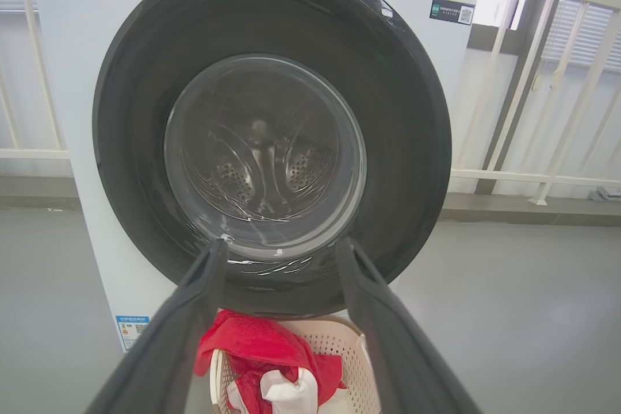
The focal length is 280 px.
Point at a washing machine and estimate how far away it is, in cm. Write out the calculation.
Position in the image: (252, 110)
Edges: (74, 175), (448, 175)
Size in the image = 448 - 74 = 374 px
Actual size ≈ 55.2 cm
Depth = focal length * actual size / size in the image = 280 * 55.2 / 374 = 41.3 cm
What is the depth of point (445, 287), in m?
0.96
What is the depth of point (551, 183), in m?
1.51
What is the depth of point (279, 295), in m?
0.48
